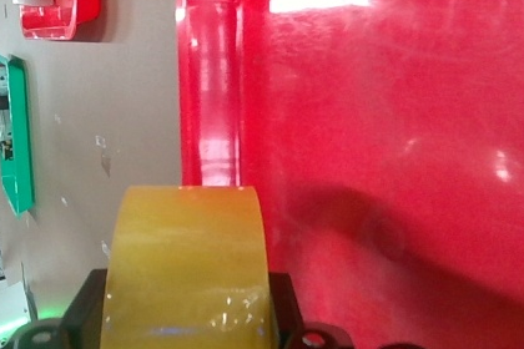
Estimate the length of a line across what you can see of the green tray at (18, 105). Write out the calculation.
Actual span: about 31.7 cm
Opposite edges: (8, 59), (20, 213)
Span in the image = sqrt((20 - 8)^2 + (213 - 59)^2) = 154 px
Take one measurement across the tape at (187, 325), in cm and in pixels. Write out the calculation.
Actual span: about 4.5 cm
Opposite edges: (105, 303), (268, 303)
Span in the image = 268 - 105 = 163 px
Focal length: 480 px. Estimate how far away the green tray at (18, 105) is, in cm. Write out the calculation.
Depth = focal length * actual span / span in the image = 480 * 31.7 / 154 = 98.8 cm
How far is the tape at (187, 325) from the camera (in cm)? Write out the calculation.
Depth = focal length * actual span / span in the image = 480 * 4.5 / 163 = 13.3 cm
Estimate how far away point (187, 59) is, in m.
0.271
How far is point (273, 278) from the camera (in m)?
0.149
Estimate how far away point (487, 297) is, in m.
0.163
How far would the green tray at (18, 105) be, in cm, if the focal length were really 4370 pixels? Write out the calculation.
Depth = focal length * actual span / span in the image = 4370 * 31.7 / 154 = 899.5 cm
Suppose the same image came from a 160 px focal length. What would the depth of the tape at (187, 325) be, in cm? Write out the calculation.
Depth = focal length * actual span / span in the image = 160 * 4.5 / 163 = 4.4 cm
